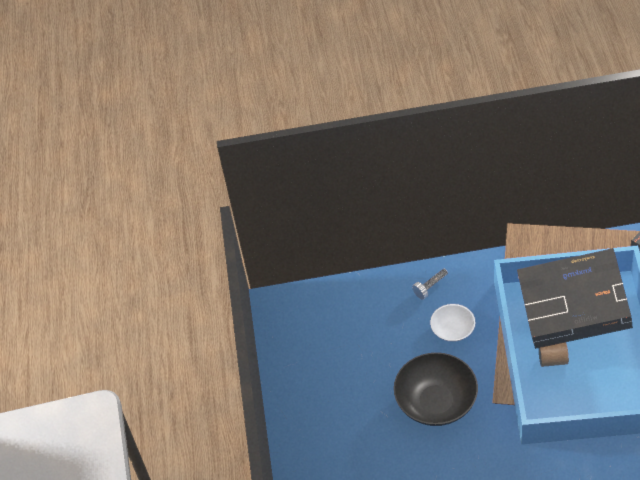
the box at 574,298 depth: 2.58 m.
the bowl at 452,322 camera depth: 2.73 m.
true distance the cylinder at 554,355 to the bolt at 428,284: 0.32 m.
the spot at 275,148 distance to camera: 2.94 m.
distance camera to the bolt at 428,284: 2.77 m.
the cylinder at 554,355 camera depth: 2.61 m.
distance from camera to the spot at 300,311: 2.79 m.
